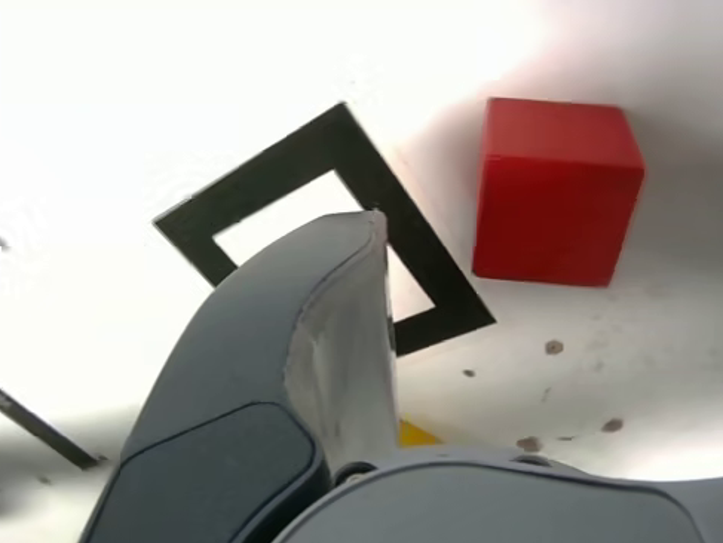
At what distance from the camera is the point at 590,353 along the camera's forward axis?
0.234 metres

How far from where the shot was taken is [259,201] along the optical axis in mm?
218

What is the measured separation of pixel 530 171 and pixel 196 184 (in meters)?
0.127

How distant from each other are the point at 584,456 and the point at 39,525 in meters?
0.392

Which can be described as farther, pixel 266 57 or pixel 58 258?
pixel 58 258

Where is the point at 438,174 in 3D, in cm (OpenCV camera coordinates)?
(2.7, -3.3, 19.8)

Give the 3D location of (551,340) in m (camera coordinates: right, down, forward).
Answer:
(0.077, 0.028, 0.233)

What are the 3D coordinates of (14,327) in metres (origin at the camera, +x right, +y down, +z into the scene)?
(-0.173, 0.028, 0.291)

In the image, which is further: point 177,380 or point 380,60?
point 380,60

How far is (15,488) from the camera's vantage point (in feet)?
1.313

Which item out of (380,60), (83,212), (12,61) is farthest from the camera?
(83,212)

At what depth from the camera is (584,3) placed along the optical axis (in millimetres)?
158

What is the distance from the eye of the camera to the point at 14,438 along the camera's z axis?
0.358 meters

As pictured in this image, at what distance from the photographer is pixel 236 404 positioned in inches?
3.02

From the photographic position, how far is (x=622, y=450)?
0.266 meters

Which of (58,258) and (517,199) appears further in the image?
(58,258)

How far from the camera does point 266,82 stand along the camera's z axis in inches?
7.45

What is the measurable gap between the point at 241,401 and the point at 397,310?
165mm

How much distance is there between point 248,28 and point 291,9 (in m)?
0.016

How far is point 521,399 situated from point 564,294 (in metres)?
0.063

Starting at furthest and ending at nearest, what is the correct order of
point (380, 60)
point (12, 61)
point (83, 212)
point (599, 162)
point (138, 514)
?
1. point (83, 212)
2. point (12, 61)
3. point (380, 60)
4. point (599, 162)
5. point (138, 514)

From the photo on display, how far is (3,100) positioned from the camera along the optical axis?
0.696 feet

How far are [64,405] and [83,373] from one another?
0.124 feet
